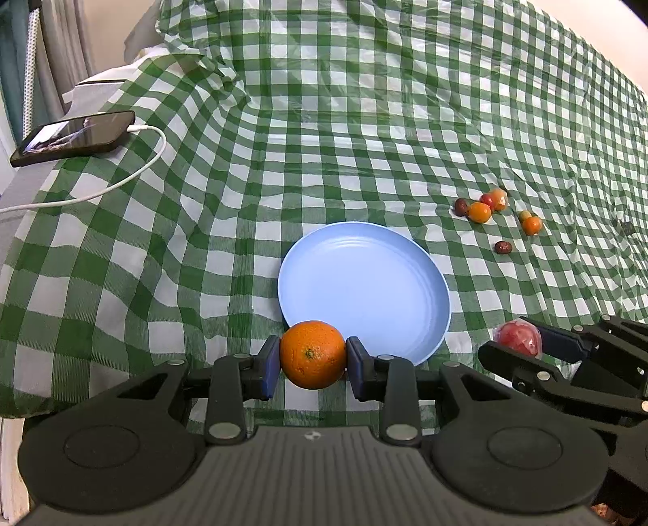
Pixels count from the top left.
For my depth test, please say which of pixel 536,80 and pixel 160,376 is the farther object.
pixel 536,80
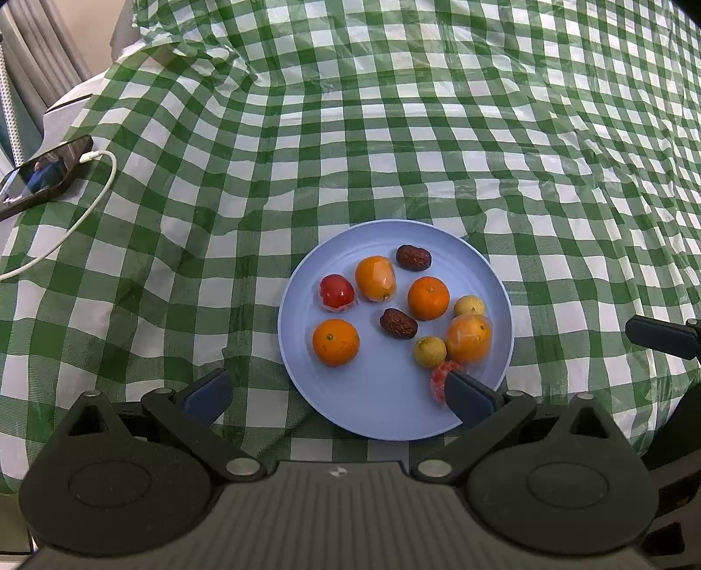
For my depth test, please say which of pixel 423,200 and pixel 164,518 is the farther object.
pixel 423,200
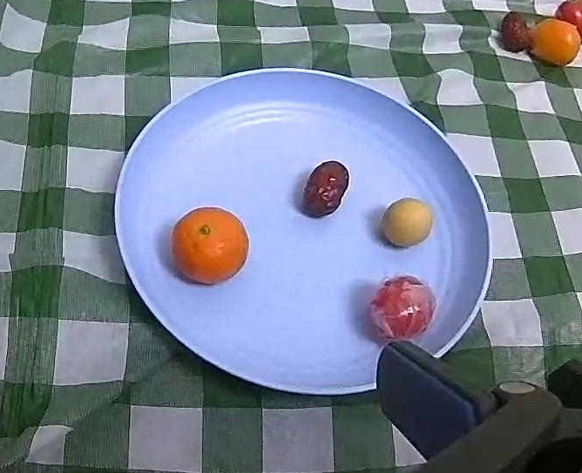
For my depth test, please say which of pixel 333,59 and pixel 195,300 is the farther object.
pixel 333,59
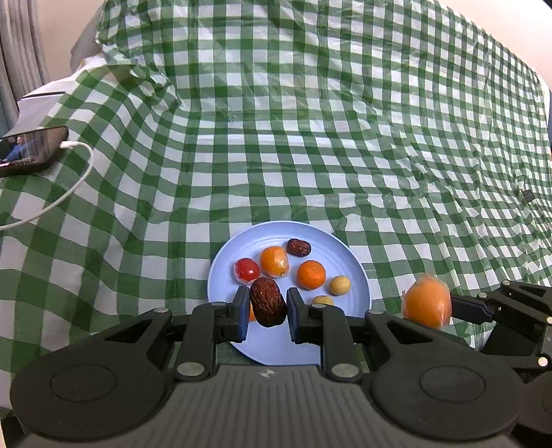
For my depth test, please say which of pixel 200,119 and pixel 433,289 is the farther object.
pixel 200,119
